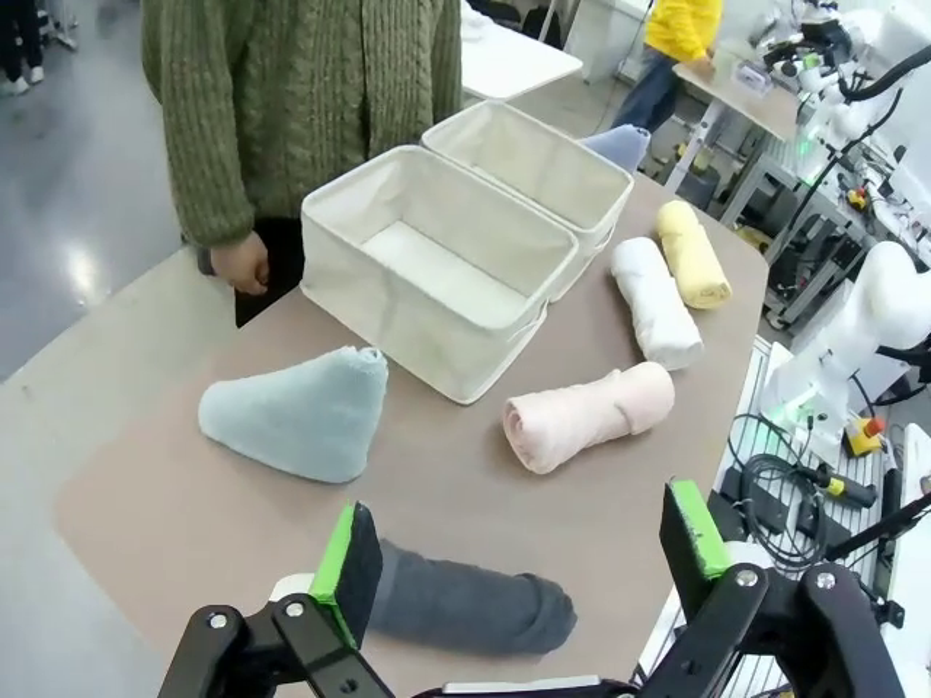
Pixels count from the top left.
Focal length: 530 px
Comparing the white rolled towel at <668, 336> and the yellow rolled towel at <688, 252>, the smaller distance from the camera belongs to the white rolled towel.
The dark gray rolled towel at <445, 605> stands 7.9 cm high.
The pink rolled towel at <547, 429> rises 7.9 cm from the tabletop.
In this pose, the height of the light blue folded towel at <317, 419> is 20.2 cm.
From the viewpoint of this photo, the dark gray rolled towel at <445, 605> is 40.8 cm away.
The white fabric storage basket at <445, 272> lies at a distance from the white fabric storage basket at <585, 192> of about 28.7 cm.
